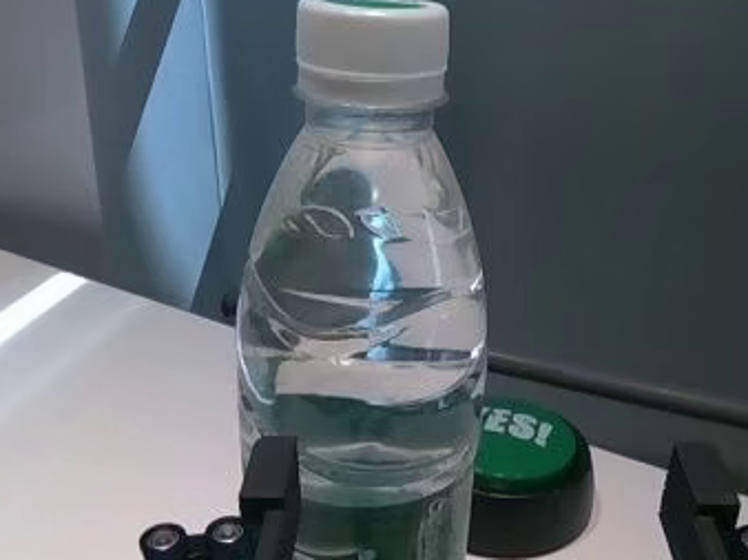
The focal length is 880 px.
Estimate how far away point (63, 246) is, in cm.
65.6
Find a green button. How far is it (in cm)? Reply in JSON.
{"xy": [525, 441], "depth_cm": 37.6}
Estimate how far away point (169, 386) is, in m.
0.47
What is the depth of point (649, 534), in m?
0.38
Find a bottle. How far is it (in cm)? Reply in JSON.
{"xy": [359, 326], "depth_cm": 18.4}
